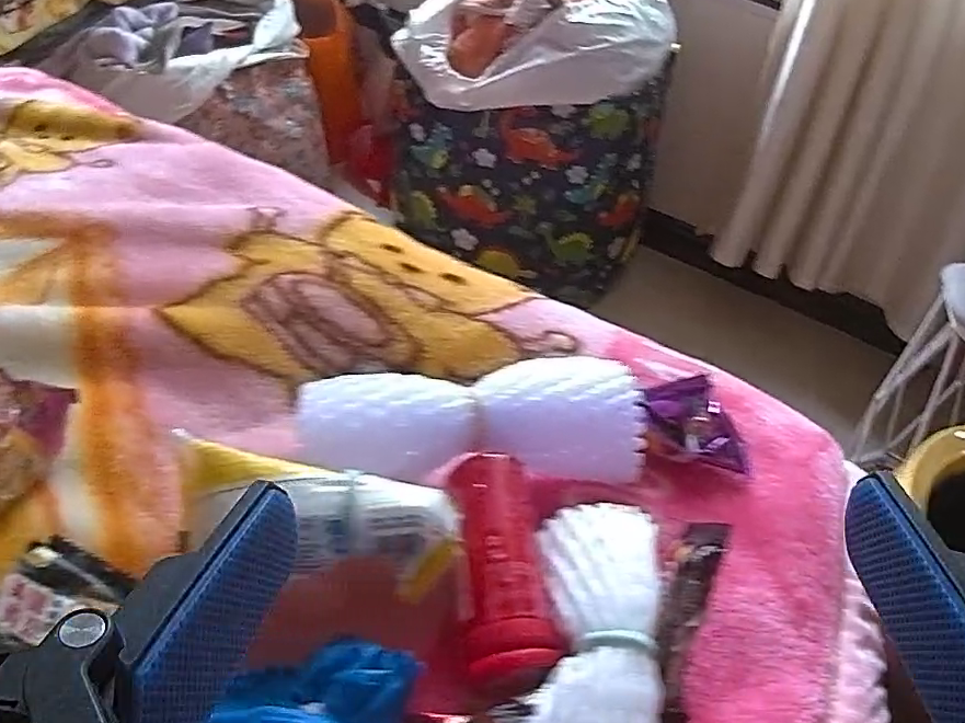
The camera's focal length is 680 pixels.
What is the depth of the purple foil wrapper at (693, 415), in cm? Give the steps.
True size ≈ 4.4 cm
Endpoints: (690, 375), (697, 464)
Apparent size = sqrt((697 - 690)^2 + (464 - 375)^2) = 89 px
Distance = focal length * true size / apparent size = 680 * 4.4 / 89 = 33.6 cm
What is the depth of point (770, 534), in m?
0.298
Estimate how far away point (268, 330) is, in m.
0.315
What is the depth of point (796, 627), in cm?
25.8
